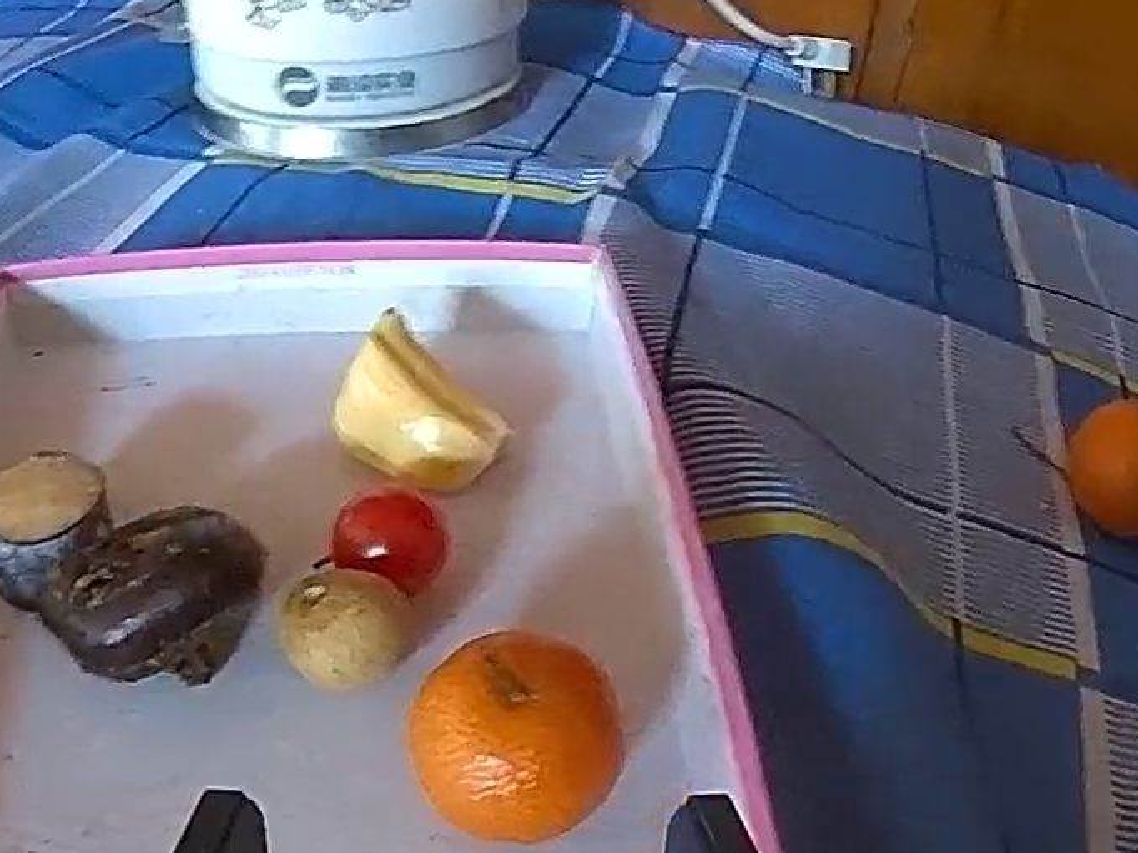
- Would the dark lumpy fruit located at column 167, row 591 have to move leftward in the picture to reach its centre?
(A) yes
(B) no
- (B) no
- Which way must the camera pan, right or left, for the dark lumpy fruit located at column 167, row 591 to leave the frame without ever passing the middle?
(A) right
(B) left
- (A) right
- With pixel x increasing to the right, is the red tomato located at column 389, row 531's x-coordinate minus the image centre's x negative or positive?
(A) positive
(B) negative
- (B) negative
